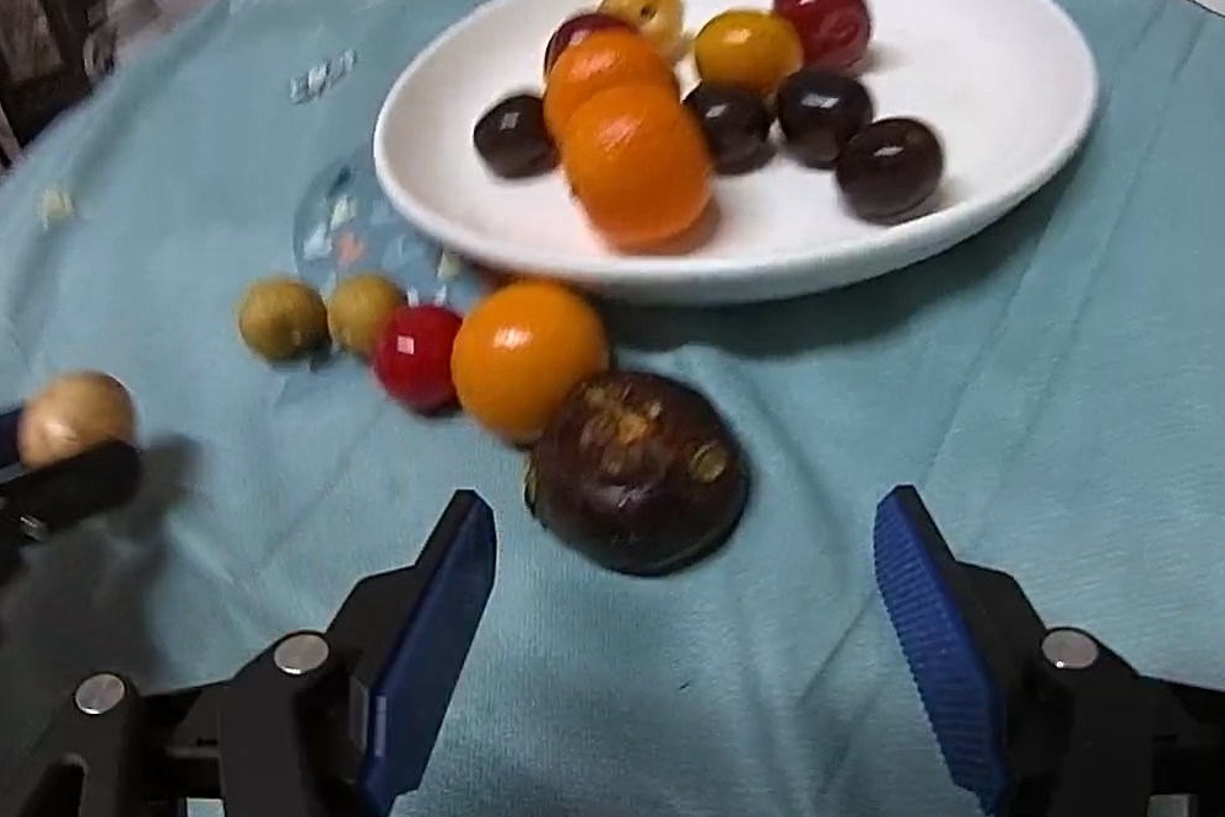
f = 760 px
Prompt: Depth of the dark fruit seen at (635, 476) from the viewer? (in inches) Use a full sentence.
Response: The dark fruit seen at (635, 476) appears at a camera distance of 5.9 in.

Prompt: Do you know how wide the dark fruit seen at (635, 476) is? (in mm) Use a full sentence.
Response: The true width of the dark fruit seen at (635, 476) is 45 mm.

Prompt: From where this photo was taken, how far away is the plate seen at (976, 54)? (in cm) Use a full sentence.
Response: From the lens, the plate seen at (976, 54) is about 26.8 cm away.

